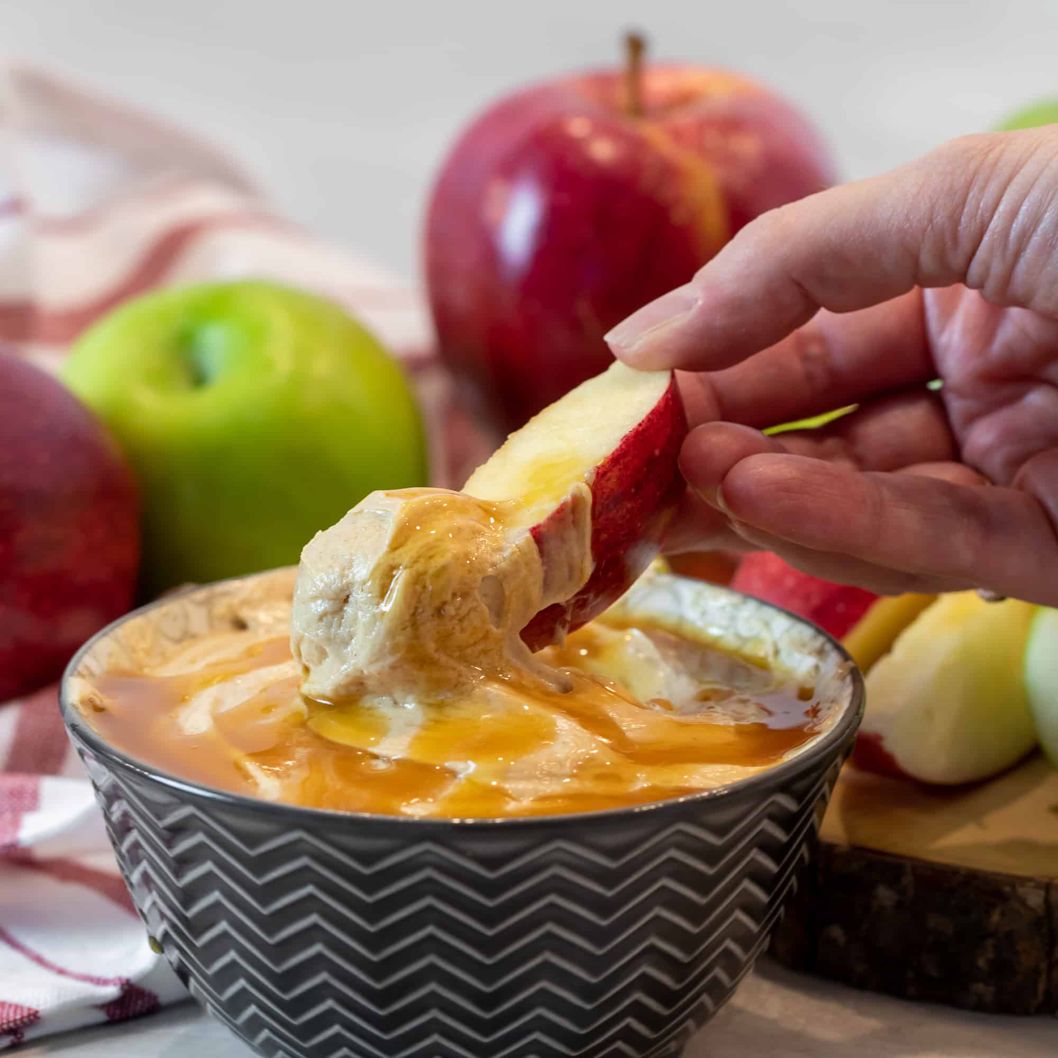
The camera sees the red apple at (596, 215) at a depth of 42cm.
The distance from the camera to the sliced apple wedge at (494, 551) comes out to 25cm.
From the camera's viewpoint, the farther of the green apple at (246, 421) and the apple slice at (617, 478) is the green apple.
